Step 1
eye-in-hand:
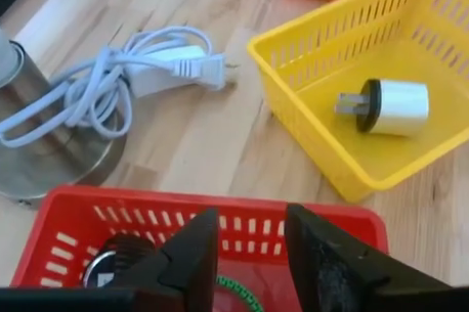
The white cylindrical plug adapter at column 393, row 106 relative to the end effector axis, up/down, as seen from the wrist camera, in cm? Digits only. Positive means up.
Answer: 1.9
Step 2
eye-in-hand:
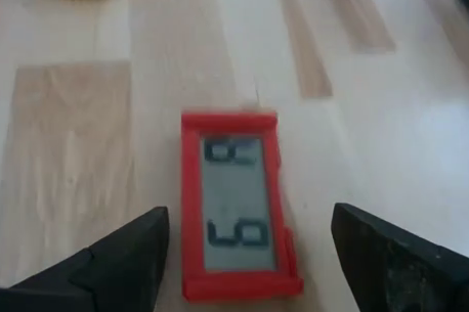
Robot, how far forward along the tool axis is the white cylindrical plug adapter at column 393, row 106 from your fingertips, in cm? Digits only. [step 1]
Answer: 10.2
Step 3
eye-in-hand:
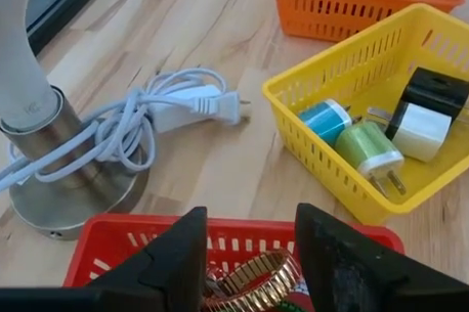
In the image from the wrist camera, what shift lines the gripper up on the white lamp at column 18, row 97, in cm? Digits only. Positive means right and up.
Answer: -11.6, 2.9
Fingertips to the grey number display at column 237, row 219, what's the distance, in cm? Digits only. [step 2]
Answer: 0.6
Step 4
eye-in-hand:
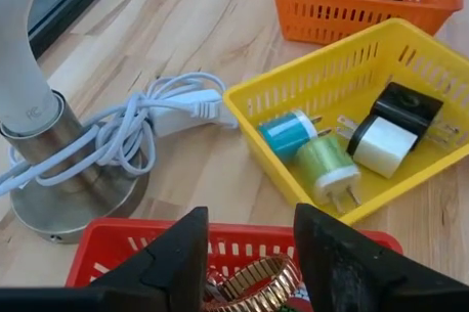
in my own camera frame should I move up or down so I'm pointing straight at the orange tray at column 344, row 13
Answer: up
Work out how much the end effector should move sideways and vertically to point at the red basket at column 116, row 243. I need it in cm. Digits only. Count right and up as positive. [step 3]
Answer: -6.8, -4.6
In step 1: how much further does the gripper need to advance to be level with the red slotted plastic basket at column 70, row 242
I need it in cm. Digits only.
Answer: 4.3
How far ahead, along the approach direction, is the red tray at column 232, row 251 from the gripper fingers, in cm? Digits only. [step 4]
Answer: 4.8
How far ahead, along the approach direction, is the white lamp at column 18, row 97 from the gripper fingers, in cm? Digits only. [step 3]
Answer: 7.3
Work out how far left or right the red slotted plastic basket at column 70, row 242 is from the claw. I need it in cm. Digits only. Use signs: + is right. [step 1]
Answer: -8.6
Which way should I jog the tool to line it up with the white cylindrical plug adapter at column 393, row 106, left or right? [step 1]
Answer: right
